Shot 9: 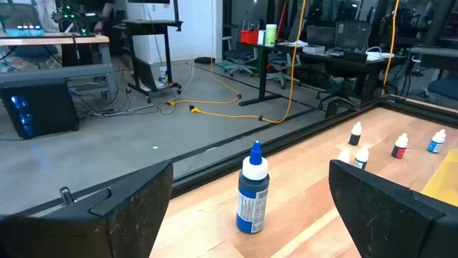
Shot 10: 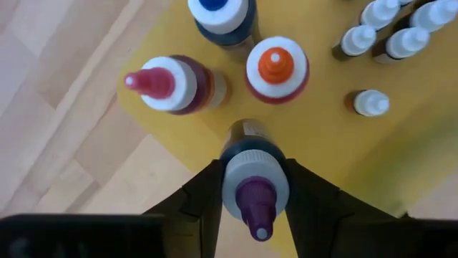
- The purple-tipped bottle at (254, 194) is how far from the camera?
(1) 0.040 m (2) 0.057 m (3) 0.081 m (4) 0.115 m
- 3
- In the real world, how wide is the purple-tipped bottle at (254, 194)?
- 0.013 m
